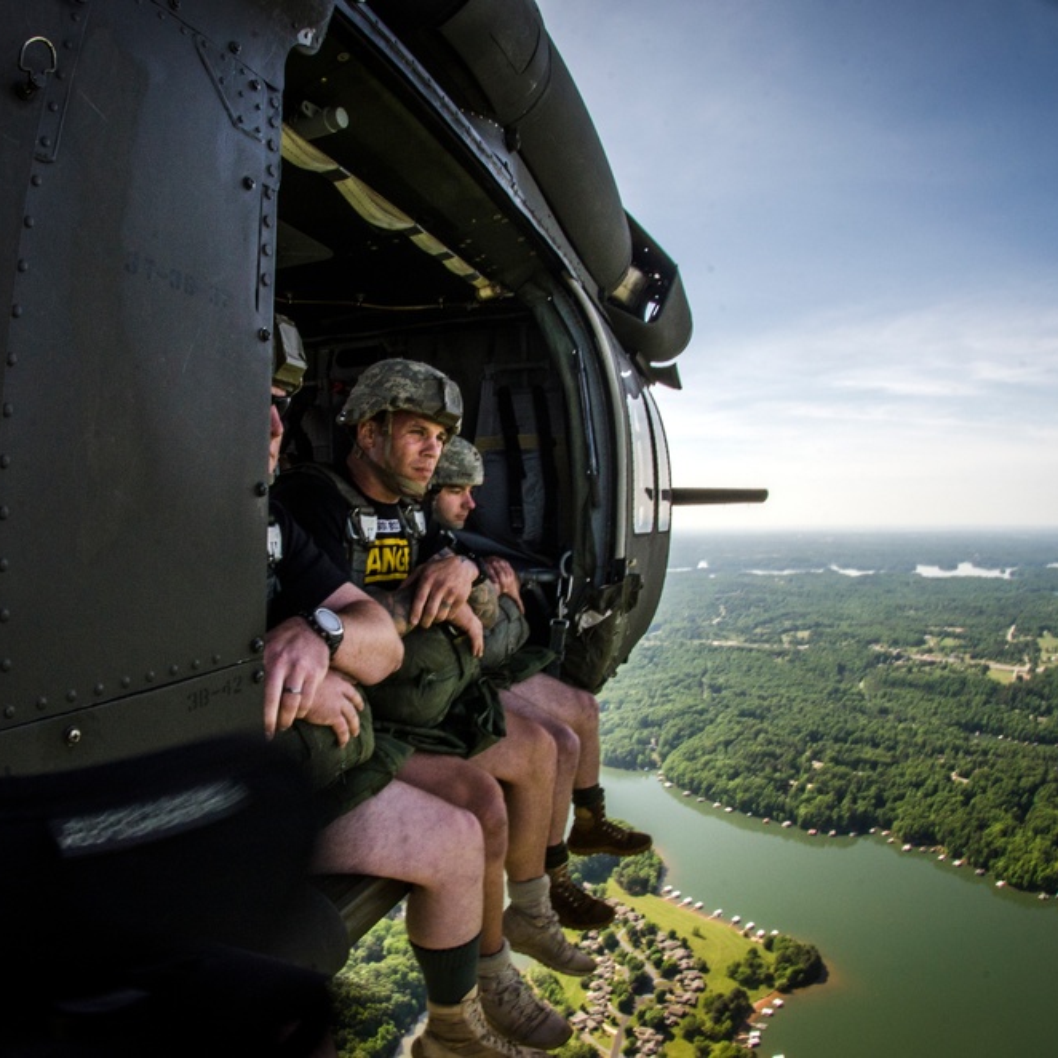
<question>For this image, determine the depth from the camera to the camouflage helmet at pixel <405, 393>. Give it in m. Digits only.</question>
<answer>2.14</answer>
